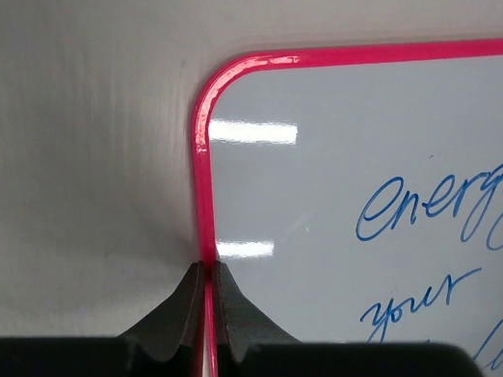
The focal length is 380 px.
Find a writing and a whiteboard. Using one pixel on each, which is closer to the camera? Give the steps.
Writing: pixel (388, 313), depth ~ 18.5 cm
Whiteboard: pixel (365, 177), depth ~ 14.8 cm
Compare the depths: 14.8 < 18.5
Closer: whiteboard
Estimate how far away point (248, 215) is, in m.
0.143
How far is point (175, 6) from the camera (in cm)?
11.3
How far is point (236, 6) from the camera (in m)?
0.116
